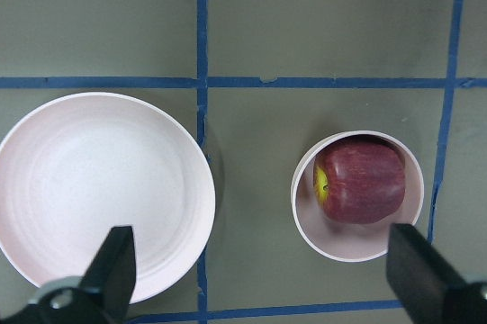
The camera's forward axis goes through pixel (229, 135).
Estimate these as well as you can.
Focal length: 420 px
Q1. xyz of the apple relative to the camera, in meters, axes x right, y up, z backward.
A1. (0.112, -0.032, -0.365)

